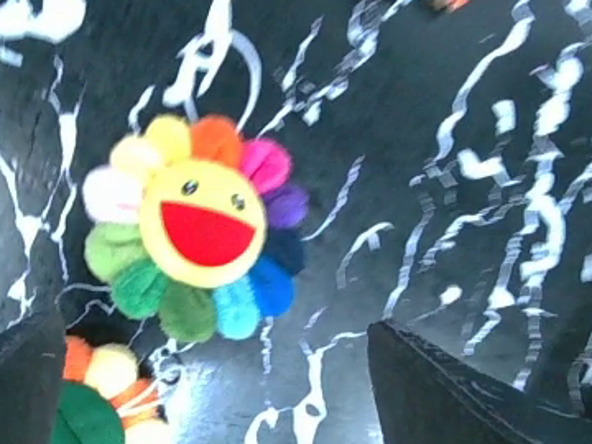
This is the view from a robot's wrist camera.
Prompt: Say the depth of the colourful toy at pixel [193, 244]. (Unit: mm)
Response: About 191 millimeters

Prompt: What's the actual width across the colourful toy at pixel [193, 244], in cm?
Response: About 6.4 centimeters

